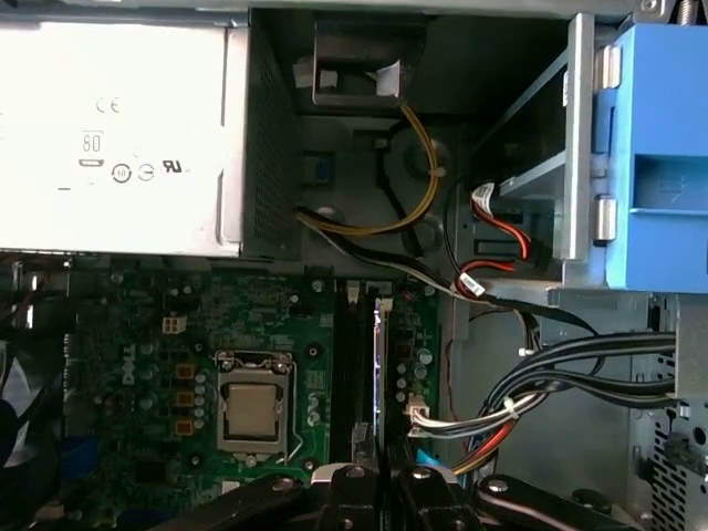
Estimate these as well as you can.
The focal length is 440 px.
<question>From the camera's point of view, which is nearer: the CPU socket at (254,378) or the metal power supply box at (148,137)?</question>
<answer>It's the metal power supply box.</answer>
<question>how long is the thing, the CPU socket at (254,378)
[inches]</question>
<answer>around 2.7 inches</answer>
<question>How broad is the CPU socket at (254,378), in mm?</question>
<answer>roughly 45 millimetres</answer>
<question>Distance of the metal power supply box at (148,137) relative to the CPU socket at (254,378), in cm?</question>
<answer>Looks like 17.8 centimetres.</answer>
